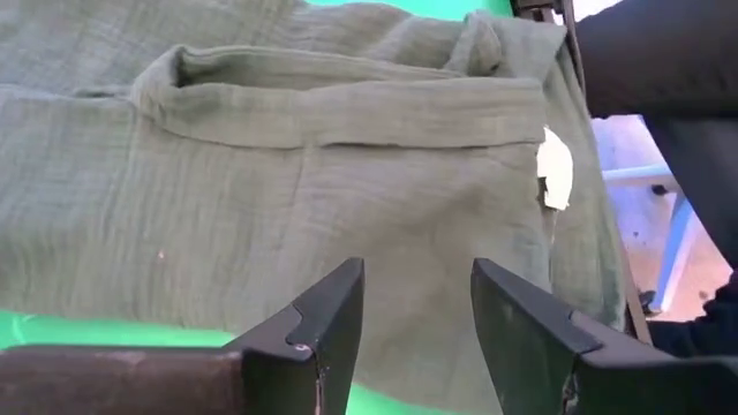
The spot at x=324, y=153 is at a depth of 0.198m.
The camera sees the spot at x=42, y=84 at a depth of 0.225m.
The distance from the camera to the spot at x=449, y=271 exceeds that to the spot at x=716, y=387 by 0.152m.
